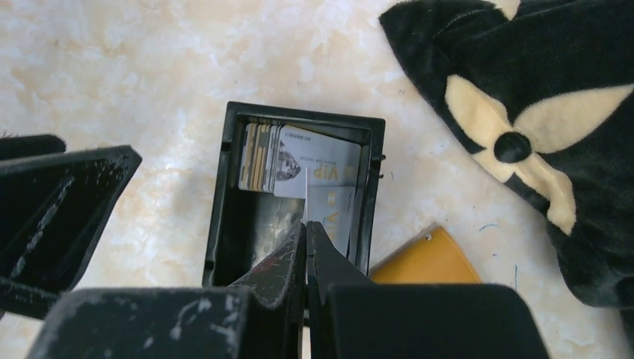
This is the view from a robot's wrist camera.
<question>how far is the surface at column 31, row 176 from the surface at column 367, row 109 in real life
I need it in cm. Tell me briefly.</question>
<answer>Just about 25.9 centimetres.</answer>
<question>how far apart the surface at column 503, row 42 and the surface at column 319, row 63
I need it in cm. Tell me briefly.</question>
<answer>About 16.0 centimetres apart.</answer>
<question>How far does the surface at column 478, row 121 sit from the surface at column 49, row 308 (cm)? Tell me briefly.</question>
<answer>Just about 30.9 centimetres.</answer>
